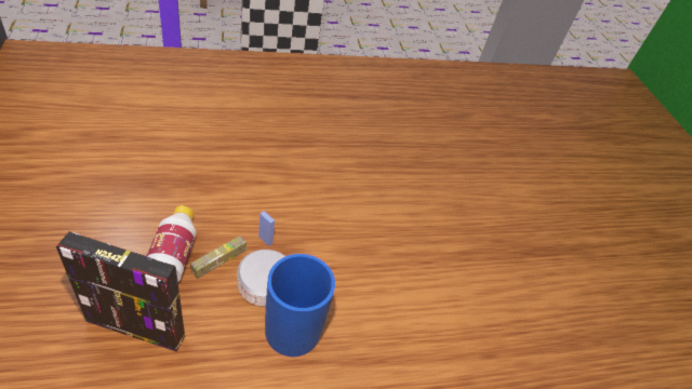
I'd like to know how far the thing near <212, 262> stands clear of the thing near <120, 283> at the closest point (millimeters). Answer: 91
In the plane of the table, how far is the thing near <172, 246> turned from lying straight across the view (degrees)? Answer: 86
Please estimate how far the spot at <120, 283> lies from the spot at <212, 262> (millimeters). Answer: 187
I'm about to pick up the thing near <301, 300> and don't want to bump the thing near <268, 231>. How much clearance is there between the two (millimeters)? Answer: 113
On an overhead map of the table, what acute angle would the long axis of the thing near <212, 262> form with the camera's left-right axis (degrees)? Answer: 43
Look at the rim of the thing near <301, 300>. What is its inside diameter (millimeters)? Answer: 77
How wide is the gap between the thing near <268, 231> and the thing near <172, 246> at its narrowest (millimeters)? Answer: 99
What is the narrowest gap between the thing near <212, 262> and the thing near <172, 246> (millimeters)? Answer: 6
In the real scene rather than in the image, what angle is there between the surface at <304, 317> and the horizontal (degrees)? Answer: 90
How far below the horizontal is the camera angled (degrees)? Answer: 46
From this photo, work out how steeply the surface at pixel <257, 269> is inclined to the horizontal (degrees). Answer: 0
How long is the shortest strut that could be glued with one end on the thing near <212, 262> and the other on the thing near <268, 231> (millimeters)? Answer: 33
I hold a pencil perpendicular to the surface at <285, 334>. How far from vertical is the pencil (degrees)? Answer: 89
